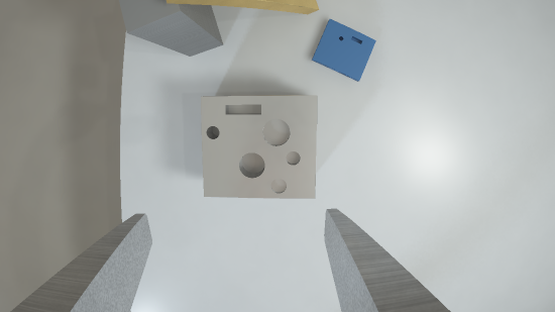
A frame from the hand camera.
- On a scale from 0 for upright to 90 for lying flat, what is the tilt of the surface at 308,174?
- 90 deg
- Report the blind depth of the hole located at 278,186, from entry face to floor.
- 0.4cm
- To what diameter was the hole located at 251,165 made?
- 2.9cm
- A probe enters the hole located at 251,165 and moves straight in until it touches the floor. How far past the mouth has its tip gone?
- 2.3cm
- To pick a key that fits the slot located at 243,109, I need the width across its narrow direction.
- 1.1cm
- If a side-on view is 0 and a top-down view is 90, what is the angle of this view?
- 79 deg
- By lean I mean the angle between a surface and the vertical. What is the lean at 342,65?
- 89 deg
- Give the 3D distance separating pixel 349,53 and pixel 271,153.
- 16.7cm
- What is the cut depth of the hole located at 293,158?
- 0.8cm
